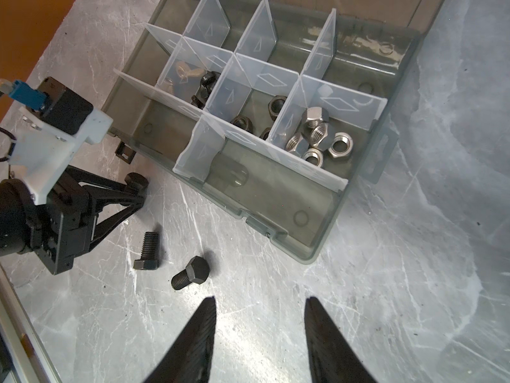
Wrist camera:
Should the TCP slide left or right to align with the open case at (325, 231)?
Pretty sure it's right.
